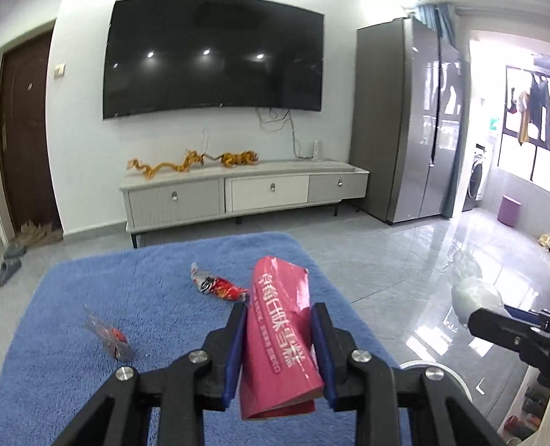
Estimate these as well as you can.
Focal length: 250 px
Query: If you measured straight from the blue rug at (154, 295) to pixel (368, 205) with a ruler, what would you get? (in m) Digits only.
Result: 1.97
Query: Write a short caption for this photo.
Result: Robot gripper tidying a living room
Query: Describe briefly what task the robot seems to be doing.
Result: Picking up wrappers from the floor
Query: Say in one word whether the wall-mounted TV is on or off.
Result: Off
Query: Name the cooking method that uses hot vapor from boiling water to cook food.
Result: Steaming
Query: Determine whether pixel (368, 205) is located at a distance greater than 4.1 meters from the camera. True or false?
Result: false
Query: What depth does the camera see the blue rug at (154, 295) at? (in m) Digits only.
Result: 0.36
